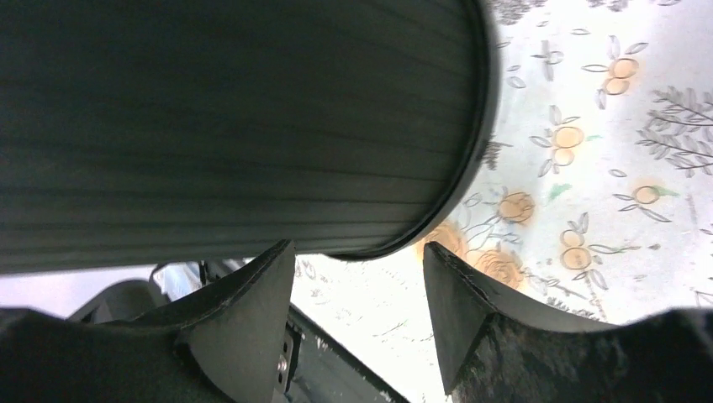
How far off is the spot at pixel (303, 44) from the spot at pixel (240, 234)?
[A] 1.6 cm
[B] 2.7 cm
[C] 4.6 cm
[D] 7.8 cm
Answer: D
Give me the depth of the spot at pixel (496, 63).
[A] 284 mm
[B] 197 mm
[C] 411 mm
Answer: B
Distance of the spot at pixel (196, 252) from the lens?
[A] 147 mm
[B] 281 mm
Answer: A
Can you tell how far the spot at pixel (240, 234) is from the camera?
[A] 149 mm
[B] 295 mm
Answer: A
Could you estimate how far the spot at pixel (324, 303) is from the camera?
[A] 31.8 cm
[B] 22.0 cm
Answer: A
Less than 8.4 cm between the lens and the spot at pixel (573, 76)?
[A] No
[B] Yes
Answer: A
